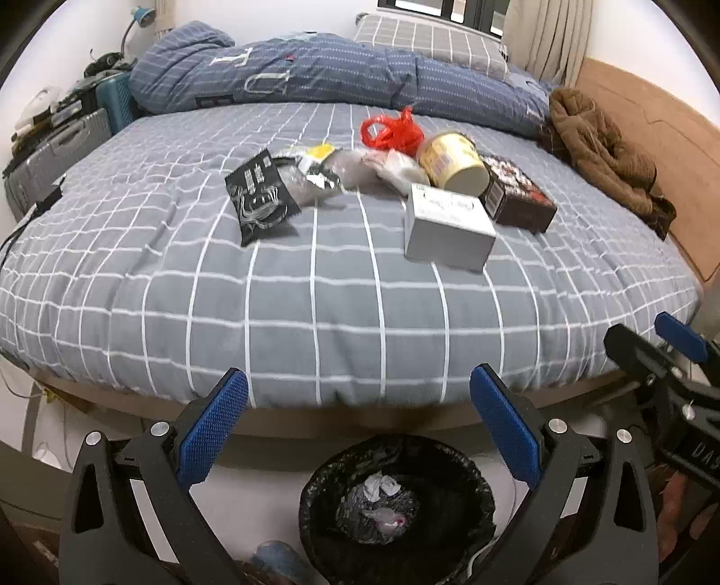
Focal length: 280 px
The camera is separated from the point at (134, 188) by 28.4 cm.
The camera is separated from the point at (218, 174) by 30.6 cm.
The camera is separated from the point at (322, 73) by 62.8 cm.
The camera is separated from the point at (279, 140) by 42.1 cm.
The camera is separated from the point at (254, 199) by 23.7 cm.
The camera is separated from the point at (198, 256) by 20.2 cm.
